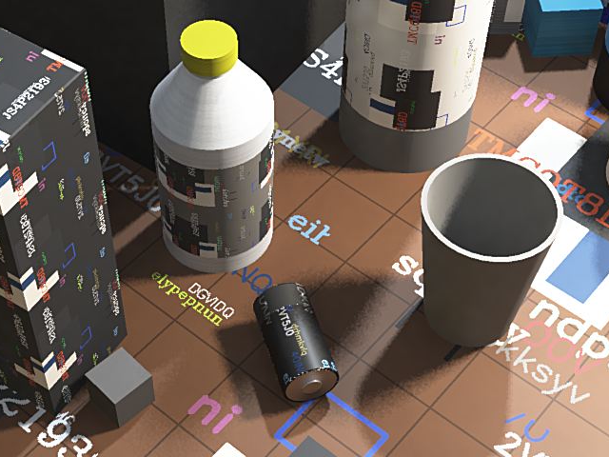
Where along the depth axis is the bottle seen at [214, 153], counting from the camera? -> About 659 mm
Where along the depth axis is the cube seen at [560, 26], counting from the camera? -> About 851 mm
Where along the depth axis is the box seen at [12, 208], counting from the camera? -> About 543 mm
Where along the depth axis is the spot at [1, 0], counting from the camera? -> About 765 mm
